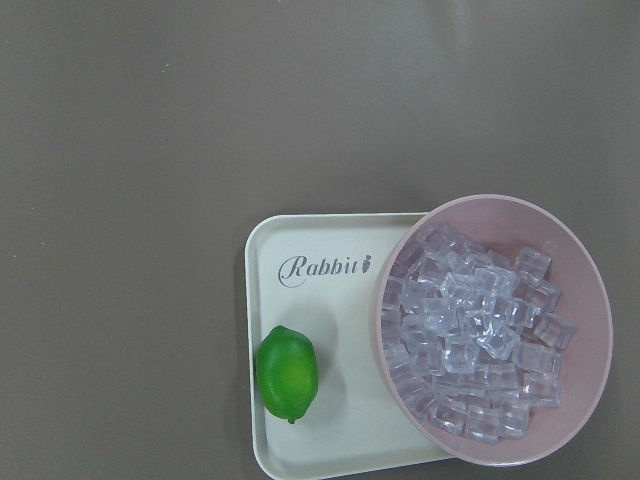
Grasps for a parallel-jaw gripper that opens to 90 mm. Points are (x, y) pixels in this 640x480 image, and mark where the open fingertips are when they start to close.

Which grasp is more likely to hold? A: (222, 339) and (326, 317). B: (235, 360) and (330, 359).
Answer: B

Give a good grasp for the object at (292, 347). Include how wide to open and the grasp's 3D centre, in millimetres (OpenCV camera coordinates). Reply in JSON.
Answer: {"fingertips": [[242, 378], [323, 368]], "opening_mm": 67, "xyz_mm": [-30, 106, 378]}

